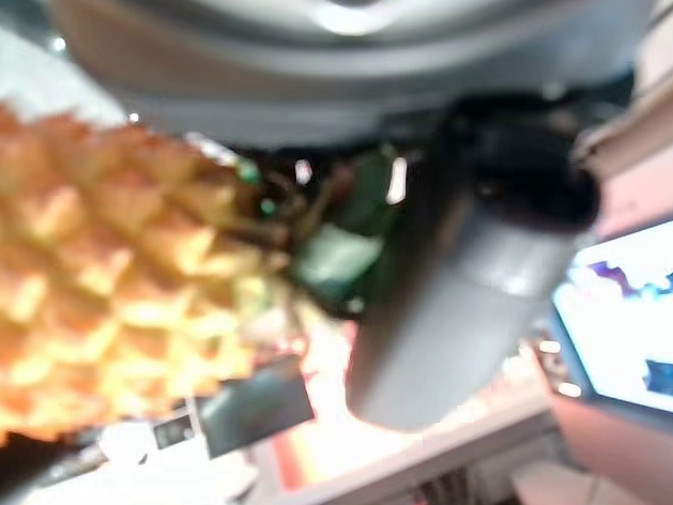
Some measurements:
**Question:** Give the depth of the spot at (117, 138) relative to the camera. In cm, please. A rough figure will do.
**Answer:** approx. 8 cm

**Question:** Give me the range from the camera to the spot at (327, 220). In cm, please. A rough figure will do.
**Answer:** approx. 8 cm

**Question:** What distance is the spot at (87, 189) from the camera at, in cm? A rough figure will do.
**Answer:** approx. 7 cm

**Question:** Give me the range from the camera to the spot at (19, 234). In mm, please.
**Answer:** approx. 67 mm

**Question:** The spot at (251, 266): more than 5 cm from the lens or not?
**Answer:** yes

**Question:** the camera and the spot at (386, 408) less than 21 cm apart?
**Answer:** yes

